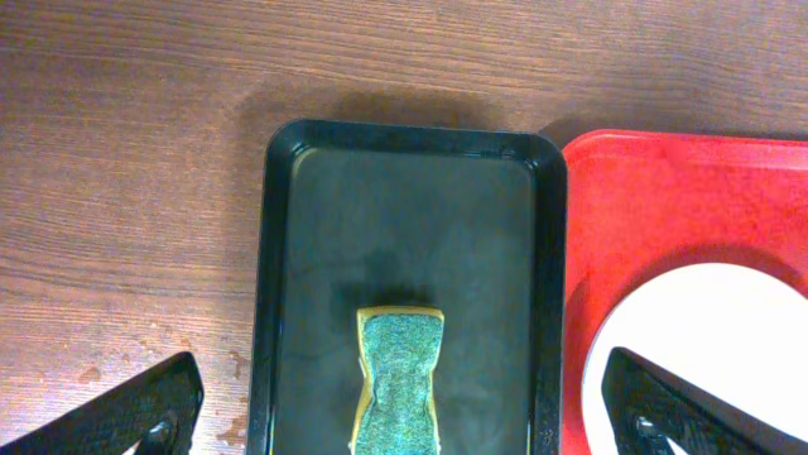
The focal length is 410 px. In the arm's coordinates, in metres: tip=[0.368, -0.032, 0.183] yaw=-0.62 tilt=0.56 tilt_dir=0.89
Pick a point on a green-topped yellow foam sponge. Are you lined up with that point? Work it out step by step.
Green-topped yellow foam sponge: at (399, 329)
Where the gripper would land: (391, 308)
Gap right in the image ~ 0.005 m
Gap up in the image ~ -0.012 m
Image right, in the arm's axes = (cos(yaw), sin(yaw)) = (cos(-0.62), sin(-0.62)) = (0.814, -0.581)
Image up, in the arm's axes = (-sin(yaw), cos(yaw)) = (0.581, 0.814)
Move = gap right * image right + gap up * image up = 0.005 * (0.814, -0.581) + (-0.012) * (0.581, 0.814) = (-0.003, -0.013) m
New position = tip + move = (0.368, -0.032) + (-0.003, -0.013) = (0.365, -0.045) m
Length of the move = sqrt((-0.003)**2 + (-0.013)**2) = 0.013 m
Lined up (within 0.02 m)? 0.013 < 0.02, so yes
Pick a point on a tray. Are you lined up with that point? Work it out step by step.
Tray: at (413, 212)
Where the gripper would land: (391, 308)
Gap right in the image ~ 0.014 m
Gap up in the image ~ 0.064 m
Image right, in the arm's axes = (cos(yaw), sin(yaw)) = (cos(-0.62), sin(-0.62)) = (0.814, -0.581)
Image up, in the arm's axes = (-sin(yaw), cos(yaw)) = (0.581, 0.814)
Move = gap right * image right + gap up * image up = 0.014 * (0.814, -0.581) + 0.064 * (0.581, 0.814) = (0.049, 0.044) m
New position = tip + move = (0.368, -0.032) + (0.049, 0.044) = (0.417, 0.012) m
Length of the move = sqrt(0.049**2 + 0.044**2) = 0.066 m
Lined up (within 0.02 m)? 0.066 >= 0.02, so no
